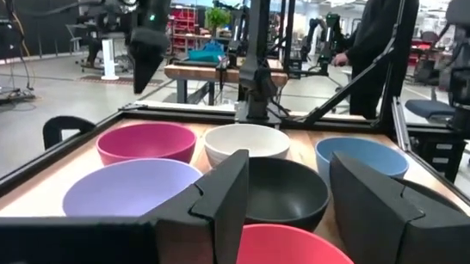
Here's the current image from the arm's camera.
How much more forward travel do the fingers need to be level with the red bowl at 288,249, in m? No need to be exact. I'd say 0.11 m.
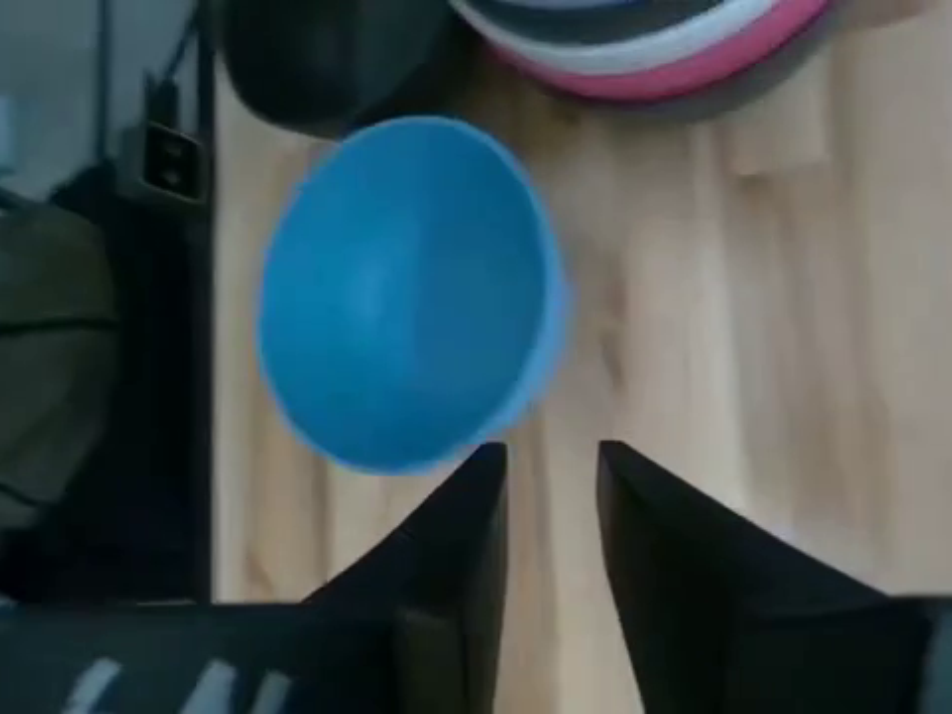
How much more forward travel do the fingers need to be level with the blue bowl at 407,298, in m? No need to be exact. I'd say 0.23 m.
